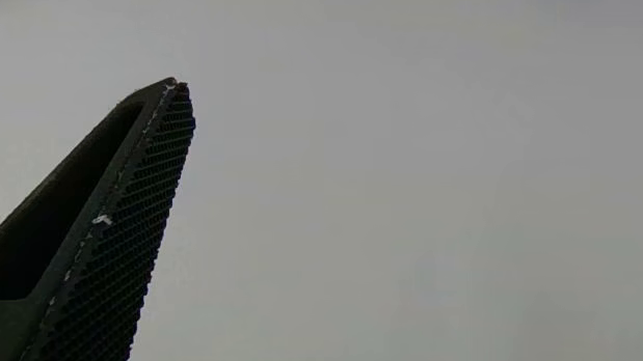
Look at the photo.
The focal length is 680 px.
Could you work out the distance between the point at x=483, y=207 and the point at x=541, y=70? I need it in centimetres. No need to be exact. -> 12
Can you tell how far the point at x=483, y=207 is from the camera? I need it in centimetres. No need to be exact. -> 29
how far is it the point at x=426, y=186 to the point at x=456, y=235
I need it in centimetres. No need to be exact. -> 3
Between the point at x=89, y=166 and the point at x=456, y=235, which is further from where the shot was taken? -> point at x=456, y=235
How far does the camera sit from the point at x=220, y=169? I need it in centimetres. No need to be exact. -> 32
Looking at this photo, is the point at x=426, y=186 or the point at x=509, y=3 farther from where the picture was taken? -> point at x=509, y=3
